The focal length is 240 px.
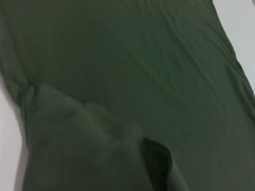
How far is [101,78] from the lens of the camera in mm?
302

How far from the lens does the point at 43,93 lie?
24.7 cm

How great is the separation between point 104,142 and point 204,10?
0.477 meters

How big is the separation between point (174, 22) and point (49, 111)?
1.118 feet

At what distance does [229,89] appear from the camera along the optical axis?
1.558 ft

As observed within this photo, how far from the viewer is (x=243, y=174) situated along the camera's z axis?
0.371 metres

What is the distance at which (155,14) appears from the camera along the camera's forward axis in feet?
1.491

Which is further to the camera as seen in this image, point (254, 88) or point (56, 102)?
point (254, 88)

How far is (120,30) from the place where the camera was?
37.1 cm

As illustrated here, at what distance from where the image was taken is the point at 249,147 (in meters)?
0.415

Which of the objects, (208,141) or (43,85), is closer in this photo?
(43,85)

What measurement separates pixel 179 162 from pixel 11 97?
20.9 cm

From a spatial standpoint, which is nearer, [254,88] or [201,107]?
[201,107]

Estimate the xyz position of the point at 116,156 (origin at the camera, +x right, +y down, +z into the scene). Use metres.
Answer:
(-0.008, 0.062, 0.253)

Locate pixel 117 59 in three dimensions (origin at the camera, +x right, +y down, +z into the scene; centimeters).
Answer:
(-1.0, -5.2, 33.6)

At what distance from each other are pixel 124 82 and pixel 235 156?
0.695ft

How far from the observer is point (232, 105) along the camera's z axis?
449 mm
